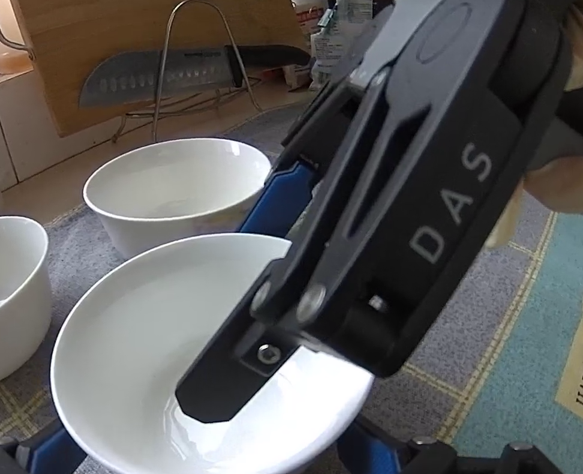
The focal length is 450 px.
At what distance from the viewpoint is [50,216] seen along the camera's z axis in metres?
0.336

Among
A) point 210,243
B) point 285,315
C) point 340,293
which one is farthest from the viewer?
point 210,243

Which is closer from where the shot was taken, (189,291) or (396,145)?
(396,145)

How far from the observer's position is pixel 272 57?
490 millimetres

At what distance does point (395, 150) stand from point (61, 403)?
0.113 m

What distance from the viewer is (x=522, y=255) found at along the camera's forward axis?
292 millimetres

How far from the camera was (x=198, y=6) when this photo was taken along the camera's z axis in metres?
0.430

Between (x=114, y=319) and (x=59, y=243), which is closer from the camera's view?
(x=114, y=319)

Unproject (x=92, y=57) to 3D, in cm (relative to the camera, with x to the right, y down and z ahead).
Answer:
(-16.6, -16.6, 34.7)

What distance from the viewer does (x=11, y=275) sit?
22.6 centimetres

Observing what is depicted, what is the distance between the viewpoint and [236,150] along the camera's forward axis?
0.959 ft

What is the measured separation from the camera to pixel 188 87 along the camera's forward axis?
42.4 cm

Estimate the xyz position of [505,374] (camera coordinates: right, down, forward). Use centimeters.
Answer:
(11.3, 6.4, 20.4)

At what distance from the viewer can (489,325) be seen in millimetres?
234

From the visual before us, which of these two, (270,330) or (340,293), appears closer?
(340,293)

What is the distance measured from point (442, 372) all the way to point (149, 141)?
14.81 inches

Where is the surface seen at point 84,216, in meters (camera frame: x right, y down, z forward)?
(-0.156, -0.019, 0.318)

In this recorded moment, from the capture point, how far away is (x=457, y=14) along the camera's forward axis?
8.1 centimetres

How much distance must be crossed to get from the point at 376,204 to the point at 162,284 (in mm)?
124

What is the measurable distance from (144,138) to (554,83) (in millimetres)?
455

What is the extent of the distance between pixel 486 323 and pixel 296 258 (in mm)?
187

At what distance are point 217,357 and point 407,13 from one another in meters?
0.114

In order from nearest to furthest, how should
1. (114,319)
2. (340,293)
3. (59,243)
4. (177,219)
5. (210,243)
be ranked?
(340,293), (114,319), (210,243), (177,219), (59,243)
